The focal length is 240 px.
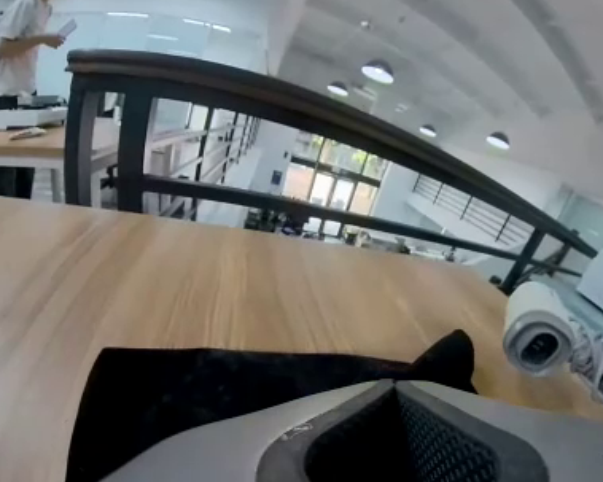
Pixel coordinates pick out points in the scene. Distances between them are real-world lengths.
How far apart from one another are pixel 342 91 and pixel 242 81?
6.056m

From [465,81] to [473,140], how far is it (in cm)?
165.3

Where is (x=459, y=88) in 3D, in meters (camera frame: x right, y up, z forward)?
(3.265, 3.659, 4.237)

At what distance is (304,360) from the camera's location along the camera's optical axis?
20.2 centimetres

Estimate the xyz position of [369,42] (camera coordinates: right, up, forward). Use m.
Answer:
(1.095, 4.234, 4.240)

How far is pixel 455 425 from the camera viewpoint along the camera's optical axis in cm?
5.0

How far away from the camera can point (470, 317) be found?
1.053ft

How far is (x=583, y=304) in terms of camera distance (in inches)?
20.43

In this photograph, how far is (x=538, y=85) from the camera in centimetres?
264.8

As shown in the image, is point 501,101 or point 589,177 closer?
point 589,177

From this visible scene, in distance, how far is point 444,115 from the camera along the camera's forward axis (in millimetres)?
5369

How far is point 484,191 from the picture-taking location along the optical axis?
563 mm

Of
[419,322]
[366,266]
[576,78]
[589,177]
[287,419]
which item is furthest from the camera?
[589,177]

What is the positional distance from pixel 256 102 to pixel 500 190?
2.323ft

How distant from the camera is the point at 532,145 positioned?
3525 millimetres

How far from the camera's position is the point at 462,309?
1.111 feet

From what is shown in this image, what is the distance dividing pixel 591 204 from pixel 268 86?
6910mm

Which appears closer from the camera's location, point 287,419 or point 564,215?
point 287,419

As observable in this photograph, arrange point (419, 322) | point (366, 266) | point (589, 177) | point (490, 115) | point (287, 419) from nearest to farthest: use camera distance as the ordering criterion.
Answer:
1. point (287, 419)
2. point (419, 322)
3. point (366, 266)
4. point (589, 177)
5. point (490, 115)

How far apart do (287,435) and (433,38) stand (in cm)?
546.3

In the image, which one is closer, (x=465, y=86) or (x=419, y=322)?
(x=419, y=322)

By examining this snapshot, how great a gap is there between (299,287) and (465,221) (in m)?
6.412

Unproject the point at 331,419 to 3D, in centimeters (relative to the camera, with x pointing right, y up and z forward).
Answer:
(0.6, -5.7, 6.7)
